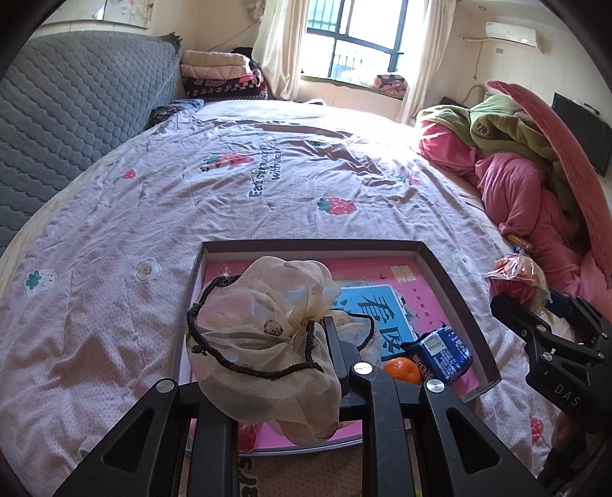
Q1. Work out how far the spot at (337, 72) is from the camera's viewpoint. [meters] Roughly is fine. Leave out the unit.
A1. 2.49

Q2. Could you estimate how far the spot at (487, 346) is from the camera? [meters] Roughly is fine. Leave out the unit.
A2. 0.19

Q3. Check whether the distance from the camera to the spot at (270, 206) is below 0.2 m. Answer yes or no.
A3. no

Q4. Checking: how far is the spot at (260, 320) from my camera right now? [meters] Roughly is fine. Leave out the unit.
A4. 0.08

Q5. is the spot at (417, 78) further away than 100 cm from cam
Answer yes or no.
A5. yes

